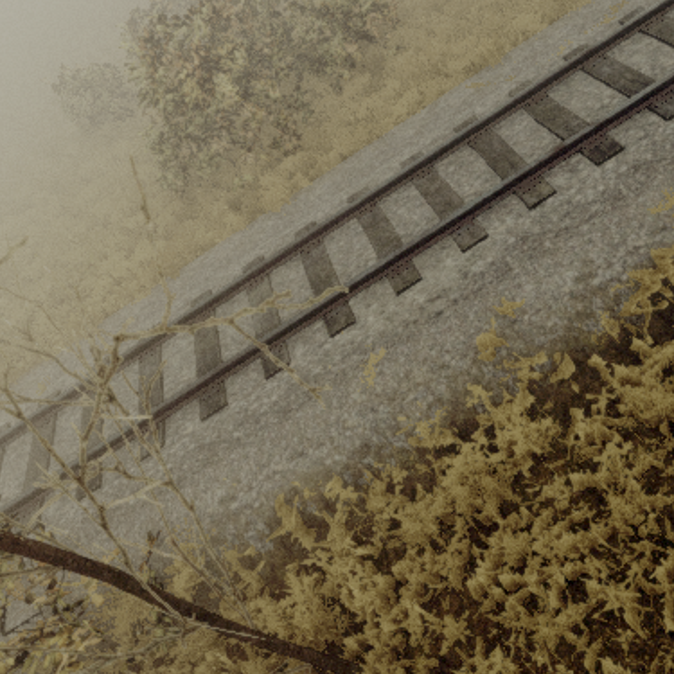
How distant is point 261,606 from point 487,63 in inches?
359

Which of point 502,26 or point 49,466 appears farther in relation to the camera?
point 502,26

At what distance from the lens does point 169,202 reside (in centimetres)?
1346

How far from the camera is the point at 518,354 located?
6.40 meters

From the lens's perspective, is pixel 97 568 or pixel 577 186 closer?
pixel 97 568

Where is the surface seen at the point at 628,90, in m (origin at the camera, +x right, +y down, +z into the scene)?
(4.03, -3.40, 7.17)

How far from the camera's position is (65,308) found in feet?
43.0

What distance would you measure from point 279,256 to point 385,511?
4.26 m

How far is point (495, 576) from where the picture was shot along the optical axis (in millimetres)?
5689

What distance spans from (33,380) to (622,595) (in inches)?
418

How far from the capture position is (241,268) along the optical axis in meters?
9.67

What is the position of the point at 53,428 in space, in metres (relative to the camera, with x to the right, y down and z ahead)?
(-4.36, 1.34, 9.92)

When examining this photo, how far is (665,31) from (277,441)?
7.90m

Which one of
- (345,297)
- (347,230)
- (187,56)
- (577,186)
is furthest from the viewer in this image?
(187,56)

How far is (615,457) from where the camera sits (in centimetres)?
552

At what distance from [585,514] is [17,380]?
10.8 m

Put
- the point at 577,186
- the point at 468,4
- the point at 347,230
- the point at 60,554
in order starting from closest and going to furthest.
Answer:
the point at 60,554
the point at 577,186
the point at 347,230
the point at 468,4

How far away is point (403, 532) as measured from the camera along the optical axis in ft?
20.5

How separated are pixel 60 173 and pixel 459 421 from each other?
55.2 feet

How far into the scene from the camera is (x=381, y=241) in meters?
8.18

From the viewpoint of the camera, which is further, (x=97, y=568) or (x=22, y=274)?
(x=22, y=274)

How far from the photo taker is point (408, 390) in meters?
6.84
